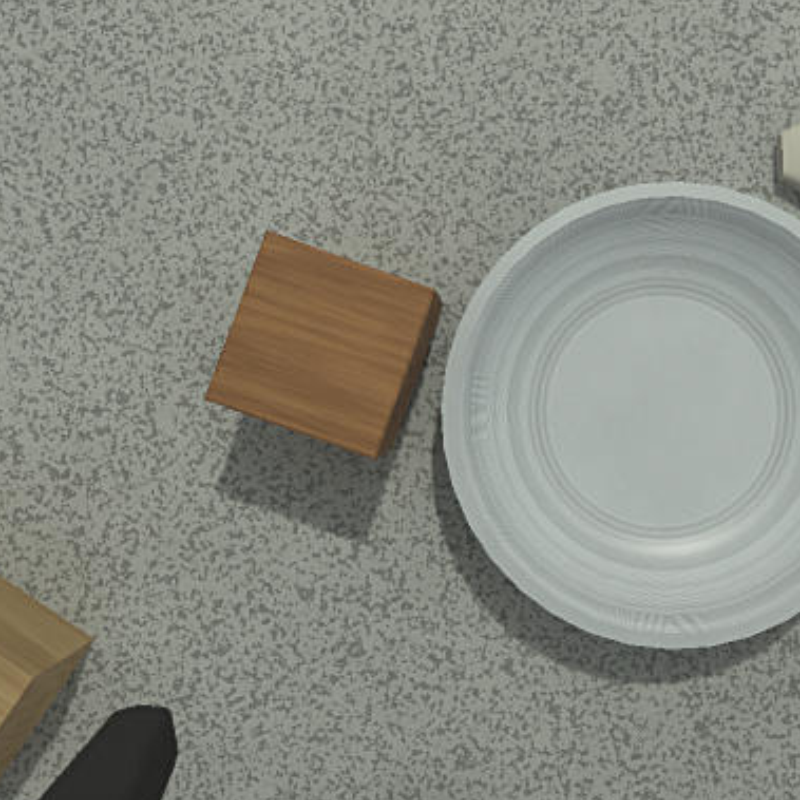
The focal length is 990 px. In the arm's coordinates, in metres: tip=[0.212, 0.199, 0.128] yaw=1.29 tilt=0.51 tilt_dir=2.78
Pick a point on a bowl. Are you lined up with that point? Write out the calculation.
Bowl: pixel (674, 414)
Going straight down, the gripper lands at: (507, 569)
Error right in the image ≈ 0.035 m
Error up in the image ≈ 0.032 m
Image right, in the arm's axes = (cos(yaw), sin(yaw)) = (cos(1.29), sin(1.29)) = (0.277, 0.961)
Image up, in the arm's axes = (-sin(yaw), cos(yaw)) = (-0.961, 0.277)
Move = error right × image right + error up × image up = 0.035 × (0.277, 0.961) + 0.032 × (-0.961, 0.277) = (-0.021, 0.042) m
Goal = tip + move = (0.212, 0.199) + (-0.021, 0.042) = (0.191, 0.241) m
Length of the move = √((-0.021)² + 0.042²) = 0.047 m
Lined up (within 0.02 m)? 0.047 ≥ 0.02, so no
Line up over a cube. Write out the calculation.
Cube: pixel (326, 347)
Going straight down, the gripper lands at: (507, 569)
Error right in the image ≈ -0.035 m
Error up in the image ≈ 0.043 m
Image right, in the arm's axes = (cos(yaw), sin(yaw)) = (cos(1.29), sin(1.29)) = (0.277, 0.961)
Image up, in the arm's axes = (-sin(yaw), cos(yaw)) = (-0.961, 0.277)
Move = error right × image right + error up × image up = -0.035 × (0.277, 0.961) + 0.043 × (-0.961, 0.277) = (-0.051, -0.022) m
Goal = tip + move = (0.212, 0.199) + (-0.051, -0.022) = (0.161, 0.177) m
Length of the move = √((-0.051)² + (-0.022)²) = 0.056 m
Lined up before the move (within 0.02 m)? 0.056 ≥ 0.02, so no
